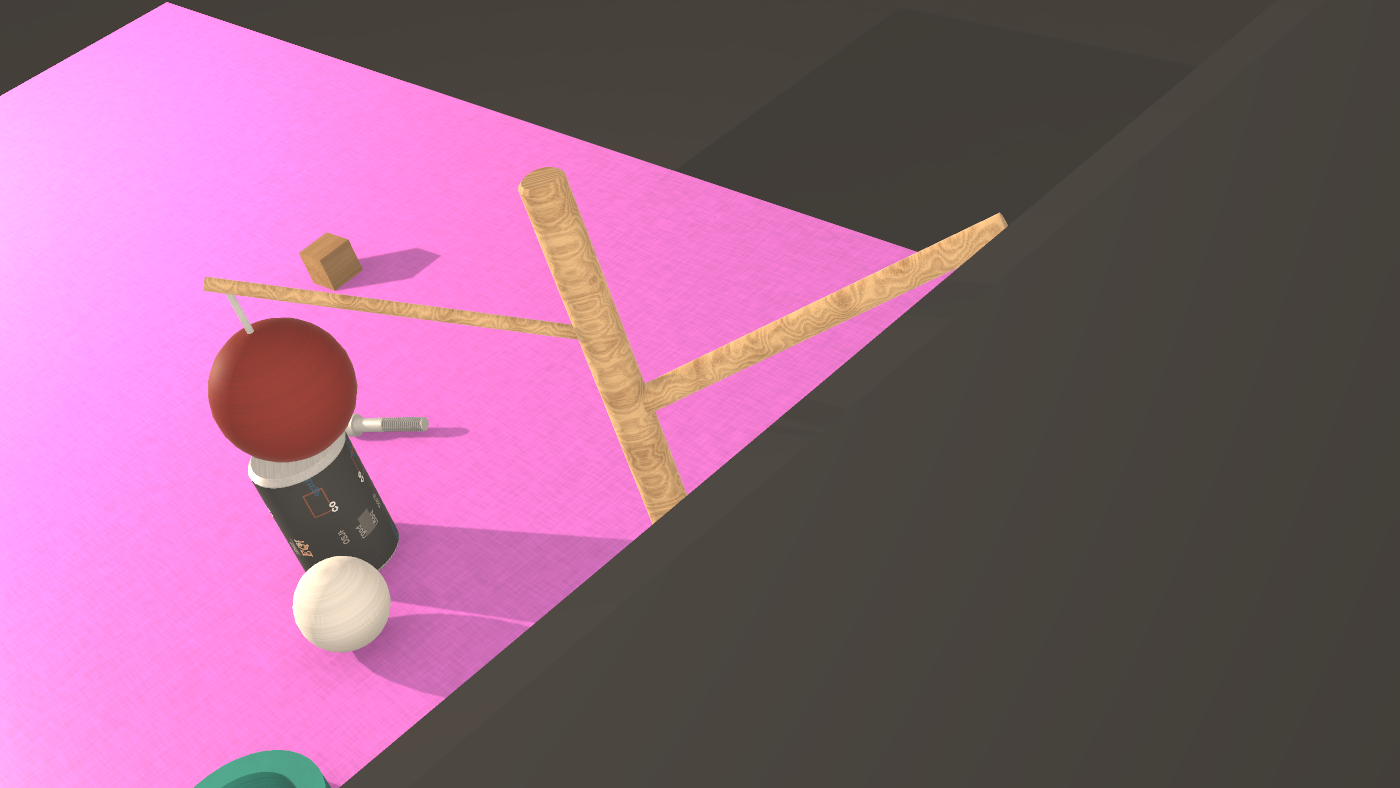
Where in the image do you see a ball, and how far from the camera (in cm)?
(341, 604), 112.0 cm

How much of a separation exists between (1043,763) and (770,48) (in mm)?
2762

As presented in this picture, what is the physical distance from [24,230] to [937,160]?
1565mm

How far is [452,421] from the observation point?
4.418 ft

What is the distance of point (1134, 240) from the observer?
0.69 meters

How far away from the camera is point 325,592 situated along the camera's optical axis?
1.12 metres

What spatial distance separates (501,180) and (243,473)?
43.2cm

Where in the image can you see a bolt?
[385,424]

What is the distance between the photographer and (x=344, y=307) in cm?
73.1

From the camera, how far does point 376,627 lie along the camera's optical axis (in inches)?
44.83

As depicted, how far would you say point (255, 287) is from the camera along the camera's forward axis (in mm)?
726

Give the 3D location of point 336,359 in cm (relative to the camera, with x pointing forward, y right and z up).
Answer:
(74.8, -16.4, 1.6)

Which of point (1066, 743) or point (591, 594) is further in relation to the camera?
point (1066, 743)

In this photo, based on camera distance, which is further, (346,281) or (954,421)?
(346,281)

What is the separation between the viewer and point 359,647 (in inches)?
45.06

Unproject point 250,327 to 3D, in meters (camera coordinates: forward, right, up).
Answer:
(0.740, -0.201, 0.030)

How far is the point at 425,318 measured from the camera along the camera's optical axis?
73.4cm

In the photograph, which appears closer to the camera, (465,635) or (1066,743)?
(1066,743)

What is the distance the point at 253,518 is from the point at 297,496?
0.18 m
